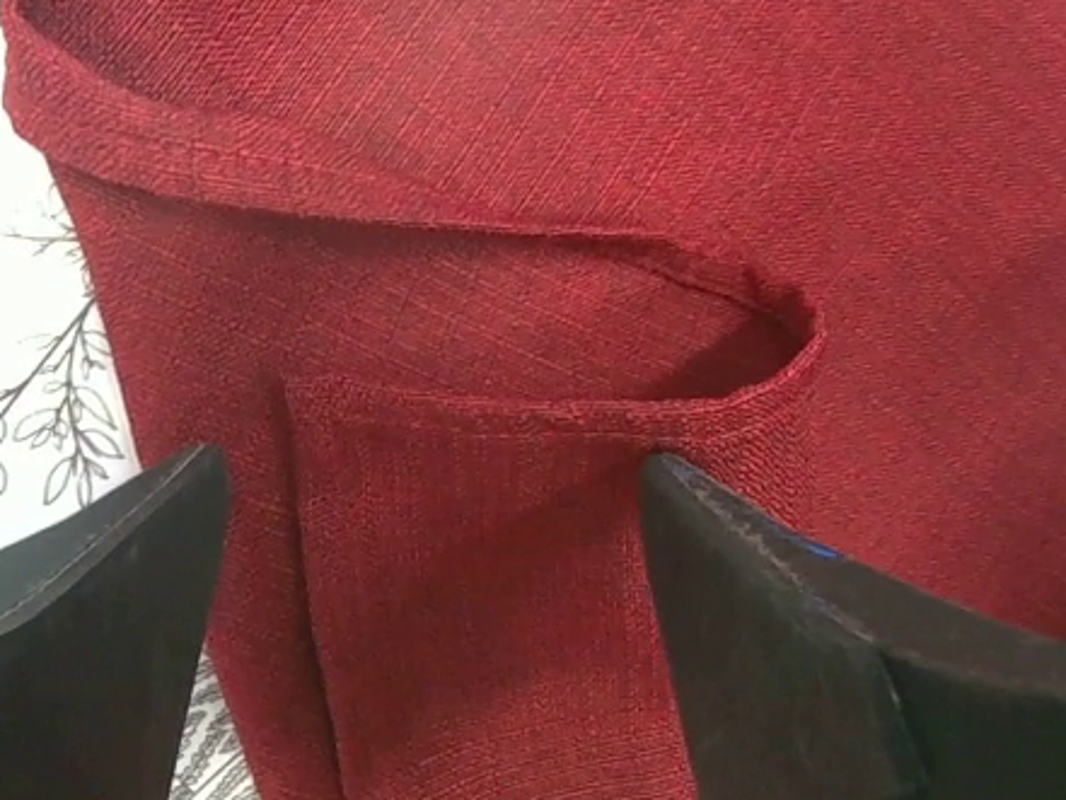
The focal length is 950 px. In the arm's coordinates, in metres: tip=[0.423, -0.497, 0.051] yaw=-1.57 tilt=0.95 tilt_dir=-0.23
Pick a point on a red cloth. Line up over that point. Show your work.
Red cloth: pixel (482, 143)
Where the gripper would land: (422, 471)
Error right in the image ~ 0.012 m
Error up in the image ~ 0.055 m
Image right, in the arm's axes = (cos(yaw), sin(yaw)) = (cos(-1.57), sin(-1.57)) = (0.001, -1.000)
Image up, in the arm's axes = (-sin(yaw), cos(yaw)) = (1.000, 0.001)
Move = error right * image right + error up * image up = 0.012 * (0.001, -1.000) + 0.055 * (1.000, 0.001) = (0.055, -0.012) m
Goal = tip + move = (0.423, -0.497) + (0.055, -0.012) = (0.478, -0.509) m
Length of the move = sqrt(0.055**2 + (-0.012)**2) = 0.056 m
Lined up to begin with (within 0.02 m)? 0.056 >= 0.02, so no
